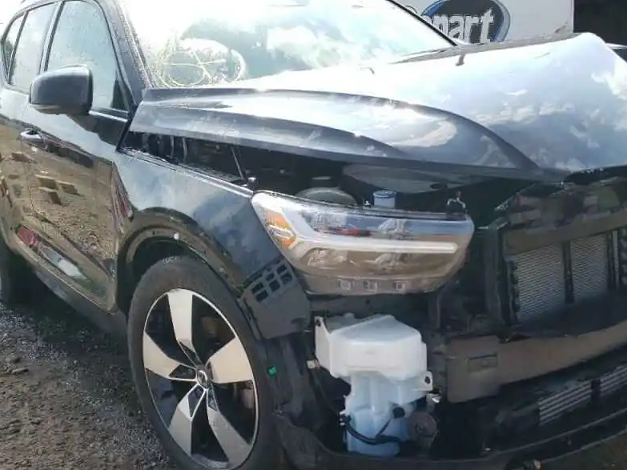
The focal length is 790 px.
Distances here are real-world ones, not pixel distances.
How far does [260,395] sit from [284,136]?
0.76 metres

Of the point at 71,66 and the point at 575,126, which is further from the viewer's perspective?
the point at 71,66

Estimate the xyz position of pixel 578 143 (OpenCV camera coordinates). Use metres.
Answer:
(0.77, -0.27, 2.24)

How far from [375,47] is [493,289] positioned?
176 cm

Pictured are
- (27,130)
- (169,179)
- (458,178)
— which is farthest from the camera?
(27,130)

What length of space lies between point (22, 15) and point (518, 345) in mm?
3602

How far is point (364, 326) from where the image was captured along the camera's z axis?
6.79ft

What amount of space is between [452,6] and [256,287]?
12.9 m

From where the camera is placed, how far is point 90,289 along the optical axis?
3.32 meters

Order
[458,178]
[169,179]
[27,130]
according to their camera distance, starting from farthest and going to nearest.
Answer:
[27,130] → [169,179] → [458,178]

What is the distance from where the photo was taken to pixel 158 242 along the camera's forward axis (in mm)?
2708

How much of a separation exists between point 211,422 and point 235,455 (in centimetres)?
15

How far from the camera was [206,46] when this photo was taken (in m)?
3.18

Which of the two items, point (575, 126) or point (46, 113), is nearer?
point (575, 126)

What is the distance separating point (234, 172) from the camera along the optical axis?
2.56 meters

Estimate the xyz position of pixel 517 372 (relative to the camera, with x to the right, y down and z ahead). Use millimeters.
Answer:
(557, 376, 2123)

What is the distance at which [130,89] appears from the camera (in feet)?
9.88

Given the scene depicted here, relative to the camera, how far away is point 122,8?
327cm

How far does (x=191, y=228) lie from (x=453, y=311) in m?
0.84

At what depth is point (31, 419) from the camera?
3473 mm

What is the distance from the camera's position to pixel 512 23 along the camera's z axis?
14897 mm

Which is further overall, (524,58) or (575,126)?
(524,58)

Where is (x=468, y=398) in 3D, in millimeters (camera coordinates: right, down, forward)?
(412, 433, 2072)
